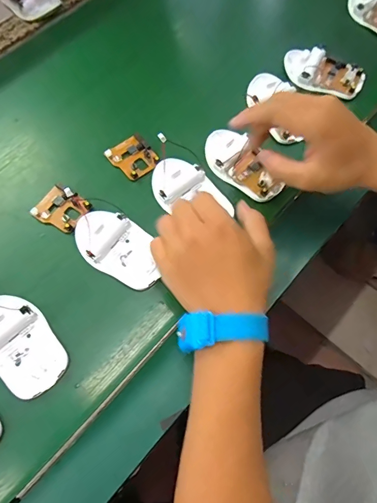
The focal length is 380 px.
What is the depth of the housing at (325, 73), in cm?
46.6
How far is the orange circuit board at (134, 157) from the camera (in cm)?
42.1
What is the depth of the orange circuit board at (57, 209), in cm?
39.7
